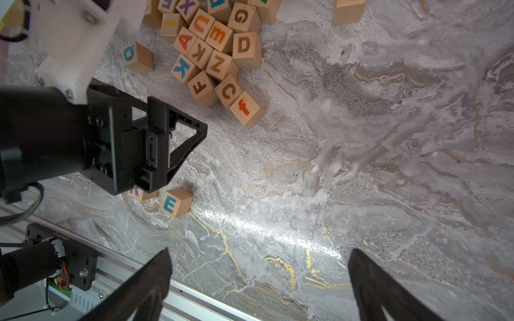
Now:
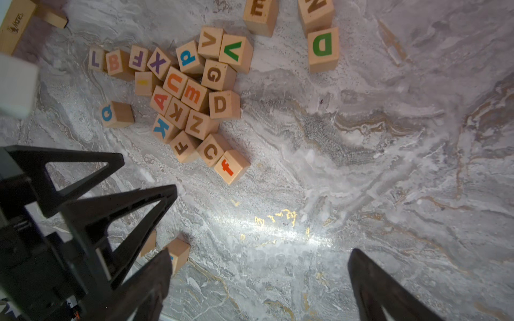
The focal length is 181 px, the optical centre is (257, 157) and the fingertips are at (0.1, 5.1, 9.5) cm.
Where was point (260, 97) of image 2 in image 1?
[282, 47]
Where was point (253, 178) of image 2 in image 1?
[267, 127]
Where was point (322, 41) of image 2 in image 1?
out of view
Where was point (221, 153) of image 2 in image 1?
[239, 93]
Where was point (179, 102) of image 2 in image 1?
[203, 42]
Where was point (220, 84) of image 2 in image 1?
[246, 25]
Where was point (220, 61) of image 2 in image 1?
[249, 3]
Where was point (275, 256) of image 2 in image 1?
[281, 209]
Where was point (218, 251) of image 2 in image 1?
[221, 203]
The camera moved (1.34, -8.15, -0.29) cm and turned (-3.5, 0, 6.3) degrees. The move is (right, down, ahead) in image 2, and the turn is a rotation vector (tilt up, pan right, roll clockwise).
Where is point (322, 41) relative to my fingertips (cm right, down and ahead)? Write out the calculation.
Same point in image 1: out of view, so can't triangulate
Estimated depth ≈ 18.3 cm
Right of the camera ≈ 6.6 cm
Down from the camera ≈ -11.0 cm
From the fingertips = (right, down, depth) − fingertips = (6.6, -11.0, 18.3) − (0.1, 5.1, 9.5) = (6.5, -16.1, 8.8) cm
Between the fingers? no
